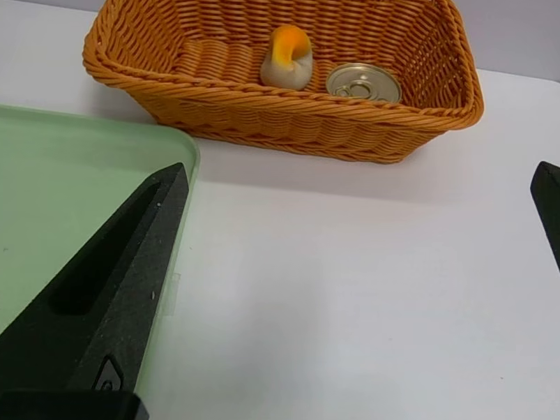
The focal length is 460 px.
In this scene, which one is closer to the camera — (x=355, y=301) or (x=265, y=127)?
(x=355, y=301)

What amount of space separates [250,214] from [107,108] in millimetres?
169

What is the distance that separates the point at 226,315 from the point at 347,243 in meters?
0.108

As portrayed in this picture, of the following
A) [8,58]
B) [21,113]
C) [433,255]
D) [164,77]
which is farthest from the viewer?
[8,58]

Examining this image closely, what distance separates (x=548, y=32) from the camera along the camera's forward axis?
0.466m

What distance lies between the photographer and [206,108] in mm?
343

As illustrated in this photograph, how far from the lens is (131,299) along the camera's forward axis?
96 mm

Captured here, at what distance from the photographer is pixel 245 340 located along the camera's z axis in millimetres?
299

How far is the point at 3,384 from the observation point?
73 millimetres

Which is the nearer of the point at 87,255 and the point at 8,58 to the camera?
the point at 87,255

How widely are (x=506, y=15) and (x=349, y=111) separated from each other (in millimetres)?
273

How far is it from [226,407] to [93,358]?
0.702 feet

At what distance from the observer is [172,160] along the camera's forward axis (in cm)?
38.2

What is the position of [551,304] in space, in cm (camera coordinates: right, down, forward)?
(21.0, 7.3, 33.4)

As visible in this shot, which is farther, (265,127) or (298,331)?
(265,127)

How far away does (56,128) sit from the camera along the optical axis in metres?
0.393

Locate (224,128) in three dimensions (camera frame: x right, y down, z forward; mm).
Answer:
(-46, -69, 384)

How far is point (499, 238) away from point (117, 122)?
334 mm

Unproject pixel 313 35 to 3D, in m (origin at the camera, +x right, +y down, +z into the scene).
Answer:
(0.035, -0.178, 0.458)

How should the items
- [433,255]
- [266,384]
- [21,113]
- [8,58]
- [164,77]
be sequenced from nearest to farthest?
1. [266,384]
2. [164,77]
3. [433,255]
4. [21,113]
5. [8,58]

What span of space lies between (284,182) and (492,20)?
29.6 cm

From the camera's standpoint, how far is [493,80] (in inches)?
19.72

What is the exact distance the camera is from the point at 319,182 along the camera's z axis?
0.387 metres
